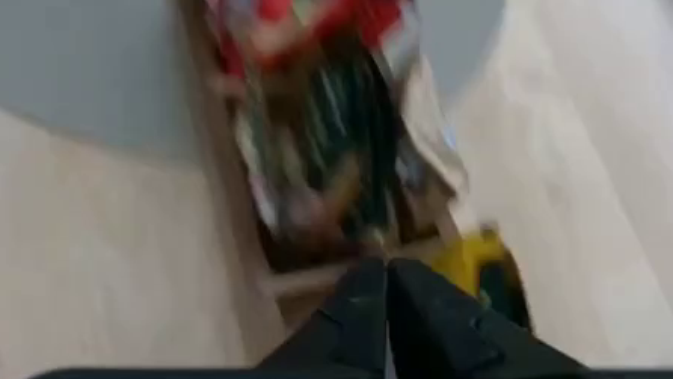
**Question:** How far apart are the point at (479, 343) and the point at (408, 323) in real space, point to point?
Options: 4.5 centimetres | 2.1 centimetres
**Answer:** 2.1 centimetres

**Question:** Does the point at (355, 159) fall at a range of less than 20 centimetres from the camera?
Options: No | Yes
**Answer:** Yes

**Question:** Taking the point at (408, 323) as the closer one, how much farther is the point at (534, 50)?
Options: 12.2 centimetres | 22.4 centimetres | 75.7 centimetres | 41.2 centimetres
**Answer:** 22.4 centimetres

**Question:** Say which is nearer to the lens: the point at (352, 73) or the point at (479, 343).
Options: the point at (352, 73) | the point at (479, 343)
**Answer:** the point at (479, 343)

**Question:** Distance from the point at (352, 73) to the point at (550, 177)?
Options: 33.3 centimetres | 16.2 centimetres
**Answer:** 16.2 centimetres

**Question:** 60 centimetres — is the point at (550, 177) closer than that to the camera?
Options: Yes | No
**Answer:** Yes

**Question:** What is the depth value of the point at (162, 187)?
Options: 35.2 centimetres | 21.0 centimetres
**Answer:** 21.0 centimetres

